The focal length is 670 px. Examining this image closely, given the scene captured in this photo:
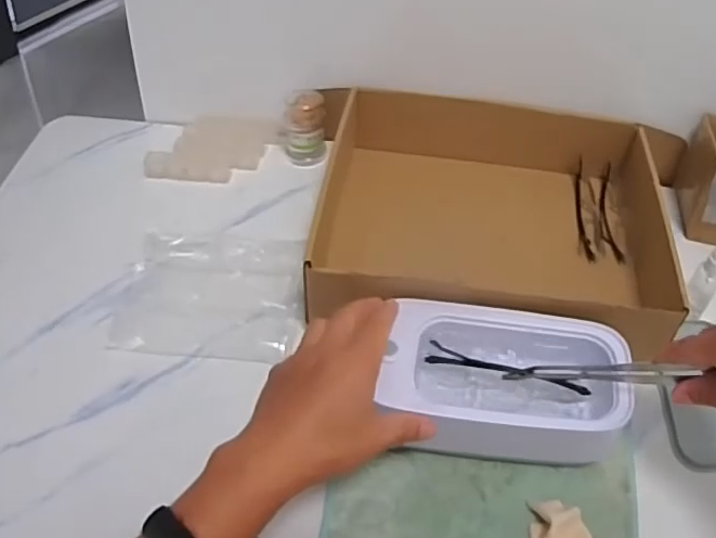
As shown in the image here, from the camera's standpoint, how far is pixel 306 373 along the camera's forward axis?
1.409 feet

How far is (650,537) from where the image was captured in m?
0.46

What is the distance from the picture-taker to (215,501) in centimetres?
37.3

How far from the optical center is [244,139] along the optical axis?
76.3cm

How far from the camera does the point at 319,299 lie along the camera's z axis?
0.56 metres

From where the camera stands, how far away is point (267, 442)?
1.305 ft

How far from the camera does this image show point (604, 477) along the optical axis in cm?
49.6

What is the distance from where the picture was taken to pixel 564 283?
0.62 meters

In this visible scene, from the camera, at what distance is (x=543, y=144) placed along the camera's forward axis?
71.5 centimetres
